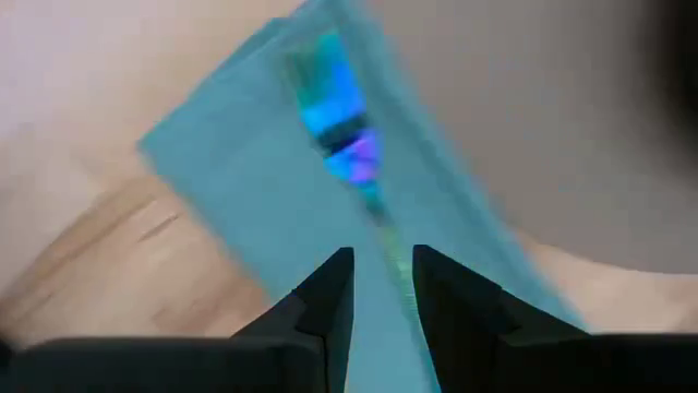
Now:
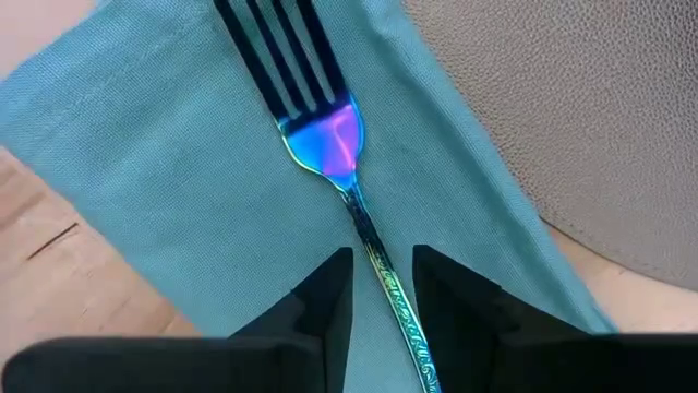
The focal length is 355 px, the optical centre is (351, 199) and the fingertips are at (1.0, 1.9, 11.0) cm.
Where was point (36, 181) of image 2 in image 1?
[157, 186]
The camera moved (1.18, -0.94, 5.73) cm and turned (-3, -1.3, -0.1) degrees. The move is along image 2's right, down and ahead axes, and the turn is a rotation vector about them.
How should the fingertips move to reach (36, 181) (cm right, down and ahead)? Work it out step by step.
Match in image 1: (157, 186)
Lens distortion: small
Corrected for the turn = (157, 186) rotated by (3, 1.3, 0.1) degrees = (167, 167)
Parallax in x = 167 - 36 = 131 px
Pixels from centre = 167 - 351 = -184 px
Depth = (focal length * move right - pixels from centre * move ahead) / parallax = (355 * 1.18 - (-184) * 5.73) / 131 = (418.9 - (-1054.32)) / 131 = 1473.22 / 131 = 11.2 cm
Right of the camera ≈ -10.1 cm
Down from the camera ≈ -0.6 cm
From the fingertips = (right, down, depth) - fingertips = (-10.1, -0.6, 11.2) - (1.0, 1.9, 11.0) = (-11.1, -2.5, 0.2) cm
Between the fingers? no
